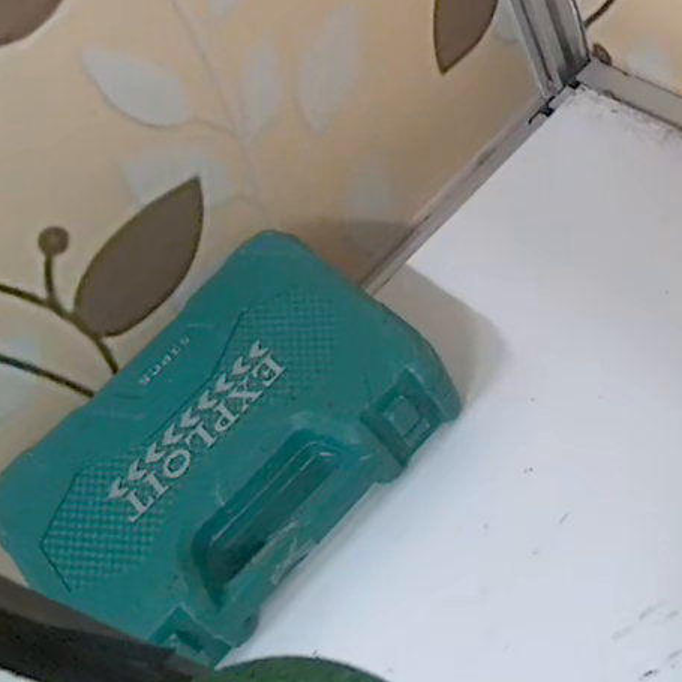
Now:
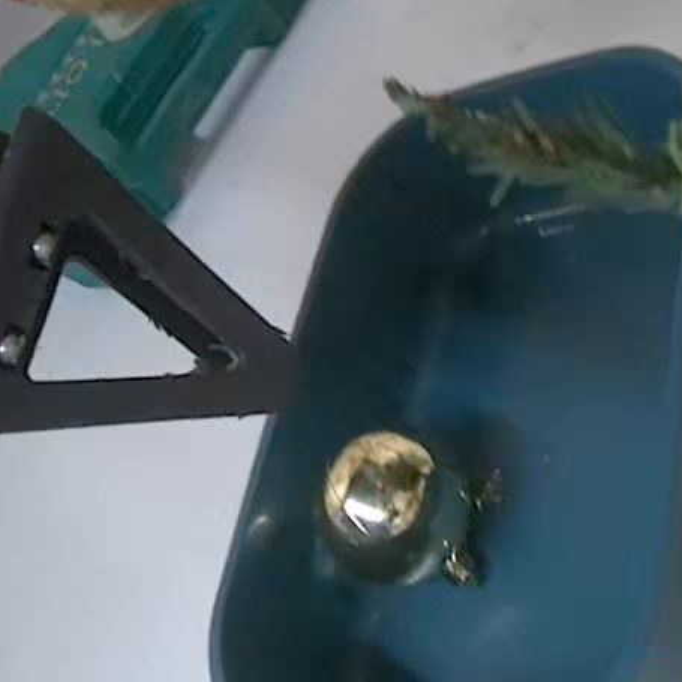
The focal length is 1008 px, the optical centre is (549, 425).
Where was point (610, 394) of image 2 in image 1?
out of view
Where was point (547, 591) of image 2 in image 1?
out of view
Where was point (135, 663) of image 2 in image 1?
out of view
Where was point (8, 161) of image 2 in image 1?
moved
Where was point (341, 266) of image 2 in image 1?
out of view
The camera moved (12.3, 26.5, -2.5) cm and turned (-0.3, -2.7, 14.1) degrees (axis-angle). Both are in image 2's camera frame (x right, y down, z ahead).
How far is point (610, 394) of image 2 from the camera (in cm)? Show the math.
Same point in image 1: out of view, so can't triangulate
Depth by eye ≈ 38.6 cm
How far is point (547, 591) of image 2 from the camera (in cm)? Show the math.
Same point in image 1: out of view, so can't triangulate
Depth by eye ≈ 36.4 cm
